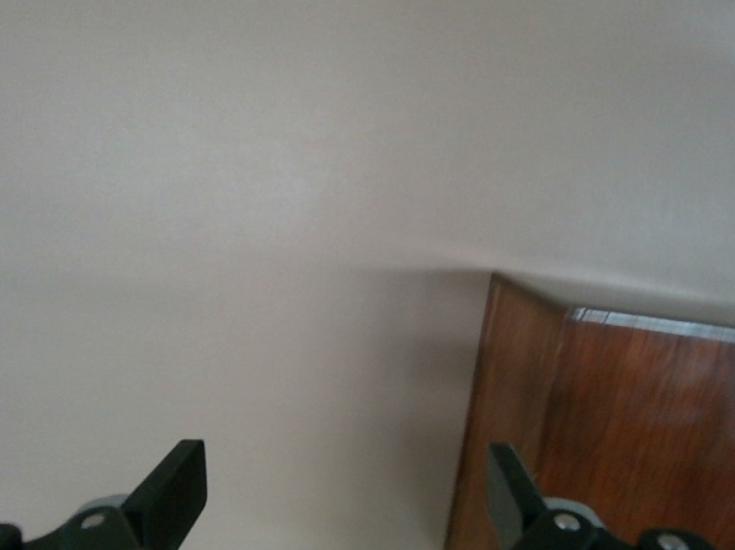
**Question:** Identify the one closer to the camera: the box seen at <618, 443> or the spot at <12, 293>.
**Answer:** The box seen at <618, 443>

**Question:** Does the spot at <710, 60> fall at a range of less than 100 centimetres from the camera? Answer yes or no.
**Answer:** Yes

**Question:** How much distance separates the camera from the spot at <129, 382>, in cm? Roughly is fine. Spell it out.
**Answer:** Fifty-three centimetres

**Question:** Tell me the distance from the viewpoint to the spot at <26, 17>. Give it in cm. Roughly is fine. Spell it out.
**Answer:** Forty-nine centimetres

